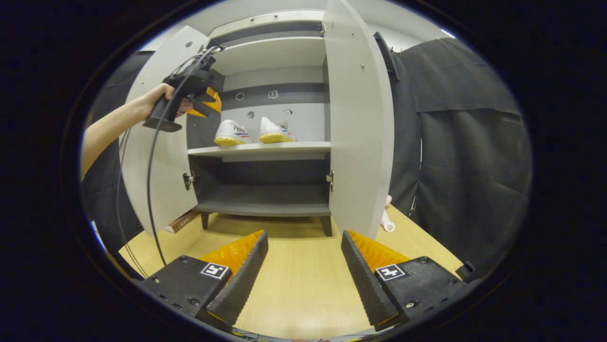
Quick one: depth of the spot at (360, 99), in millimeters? ~185 millimeters
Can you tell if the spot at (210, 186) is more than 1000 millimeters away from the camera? no
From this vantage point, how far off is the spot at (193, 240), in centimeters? ~37.3 centimeters
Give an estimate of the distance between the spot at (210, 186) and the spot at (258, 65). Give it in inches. ~26.3 inches
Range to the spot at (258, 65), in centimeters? ~52.0 centimeters
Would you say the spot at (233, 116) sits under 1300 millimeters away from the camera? yes
